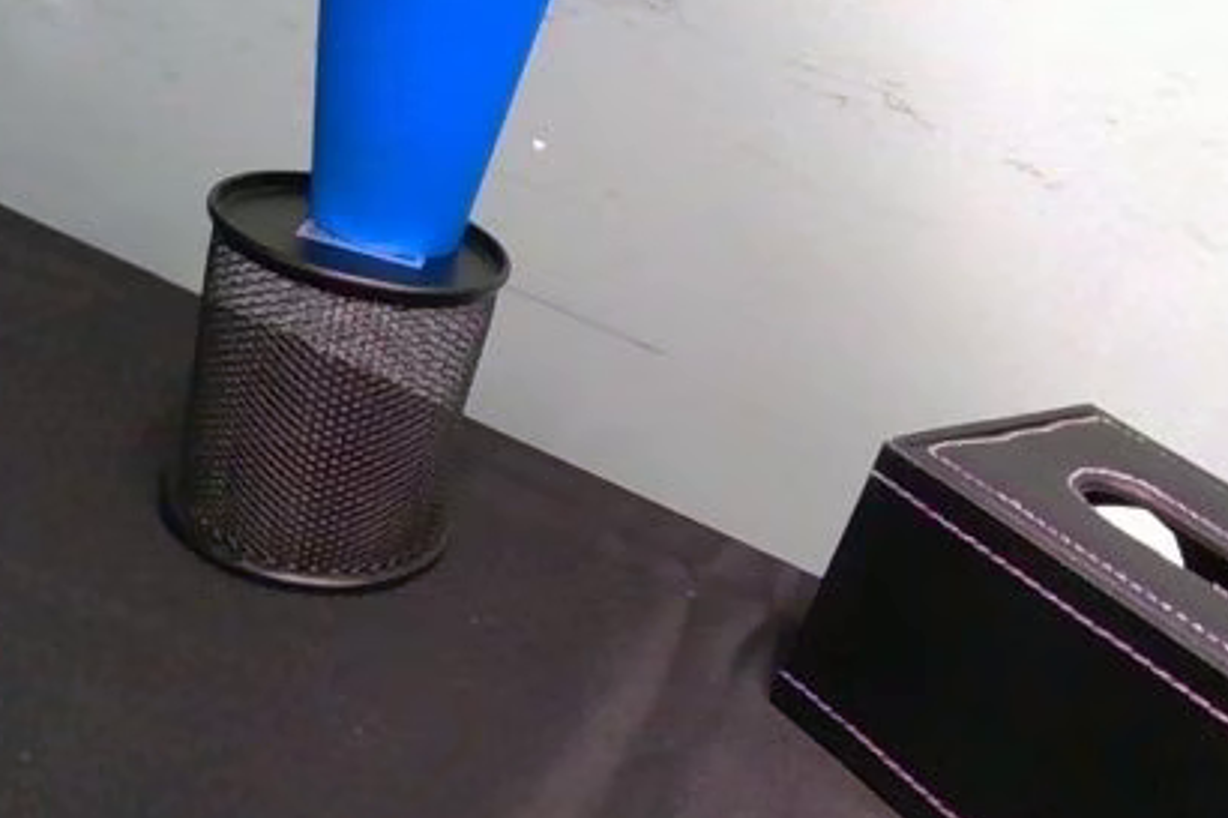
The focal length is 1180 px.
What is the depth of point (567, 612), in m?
0.374
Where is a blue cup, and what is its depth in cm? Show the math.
Pixel: (429, 10)
Edges: (318, 62), (503, 121)
Size in the image = √((503 − 318)² + (121 − 62)²) = 194 px
Actual size ≈ 5.0 cm
Distance from the camera = focal length × actual size / size in the image = 1180 × 5.0 / 194 = 30.4 cm
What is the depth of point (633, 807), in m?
0.308
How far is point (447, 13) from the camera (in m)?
0.293
